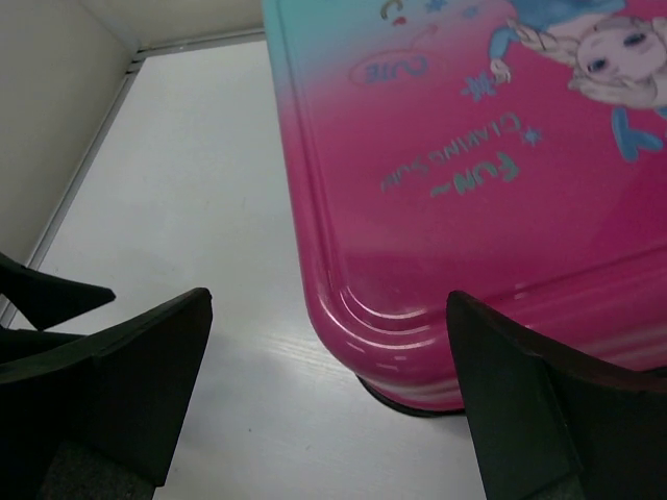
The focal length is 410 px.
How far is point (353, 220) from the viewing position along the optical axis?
21.4 centimetres

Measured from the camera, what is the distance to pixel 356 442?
0.396 metres

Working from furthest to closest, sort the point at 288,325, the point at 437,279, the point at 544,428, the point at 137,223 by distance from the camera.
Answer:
the point at 137,223, the point at 288,325, the point at 437,279, the point at 544,428

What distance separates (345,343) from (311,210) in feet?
0.247

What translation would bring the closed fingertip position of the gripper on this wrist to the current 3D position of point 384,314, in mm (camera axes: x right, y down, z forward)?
(25, 12, 38)

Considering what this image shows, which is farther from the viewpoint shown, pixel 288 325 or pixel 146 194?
pixel 146 194

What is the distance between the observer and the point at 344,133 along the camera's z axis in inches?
9.47

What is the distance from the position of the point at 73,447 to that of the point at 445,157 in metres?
0.190

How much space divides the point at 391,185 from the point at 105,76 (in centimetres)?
88.3

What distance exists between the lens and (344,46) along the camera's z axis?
10.71 inches

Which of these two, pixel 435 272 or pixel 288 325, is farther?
pixel 288 325

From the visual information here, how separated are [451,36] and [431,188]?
0.345ft

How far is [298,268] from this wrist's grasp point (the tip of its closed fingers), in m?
0.353

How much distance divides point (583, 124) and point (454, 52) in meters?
0.085

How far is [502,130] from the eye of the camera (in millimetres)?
207

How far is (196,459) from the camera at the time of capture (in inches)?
17.51

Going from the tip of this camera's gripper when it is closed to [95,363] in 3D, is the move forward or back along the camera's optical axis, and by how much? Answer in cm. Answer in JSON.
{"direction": "back", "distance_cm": 6.7}

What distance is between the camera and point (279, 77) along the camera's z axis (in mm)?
283

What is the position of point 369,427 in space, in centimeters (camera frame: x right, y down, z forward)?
(2.6, 17.6, 39.7)

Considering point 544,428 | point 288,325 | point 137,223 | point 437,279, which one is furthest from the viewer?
point 137,223

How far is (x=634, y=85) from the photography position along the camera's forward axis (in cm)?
19.6

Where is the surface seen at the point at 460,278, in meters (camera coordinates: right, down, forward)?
(0.053, 0.014, 0.183)

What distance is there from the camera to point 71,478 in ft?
0.249

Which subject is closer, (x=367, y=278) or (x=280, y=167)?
(x=367, y=278)

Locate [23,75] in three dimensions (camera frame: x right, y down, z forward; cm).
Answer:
(-56.6, -30.4, 71.7)

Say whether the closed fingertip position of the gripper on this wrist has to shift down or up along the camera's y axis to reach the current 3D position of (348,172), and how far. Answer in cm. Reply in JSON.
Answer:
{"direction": "up", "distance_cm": 6.1}

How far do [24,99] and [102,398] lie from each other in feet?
2.858
